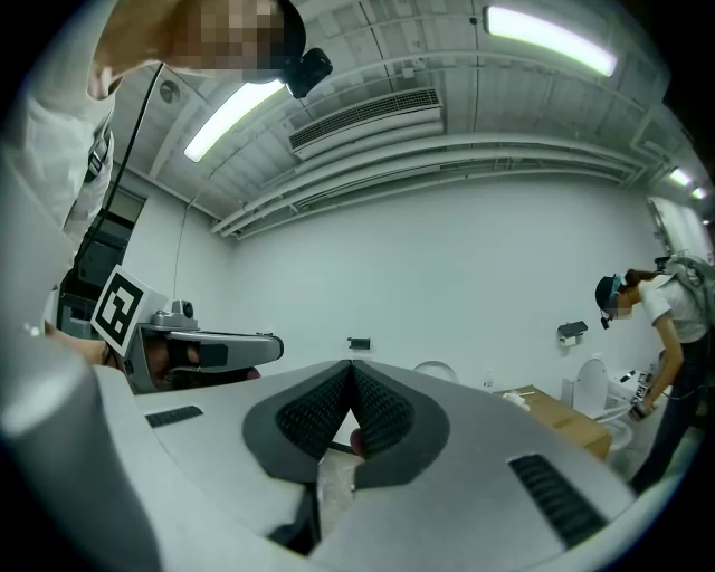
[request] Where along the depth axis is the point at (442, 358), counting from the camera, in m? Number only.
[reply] 1.10
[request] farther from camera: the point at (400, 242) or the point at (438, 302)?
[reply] point at (400, 242)
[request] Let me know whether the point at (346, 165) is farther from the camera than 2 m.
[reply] No.
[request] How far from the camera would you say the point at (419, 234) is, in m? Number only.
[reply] 1.43
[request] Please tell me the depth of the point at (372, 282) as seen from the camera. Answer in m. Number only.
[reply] 1.48
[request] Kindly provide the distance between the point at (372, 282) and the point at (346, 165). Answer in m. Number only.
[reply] 1.06
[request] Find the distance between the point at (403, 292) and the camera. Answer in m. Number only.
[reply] 1.35
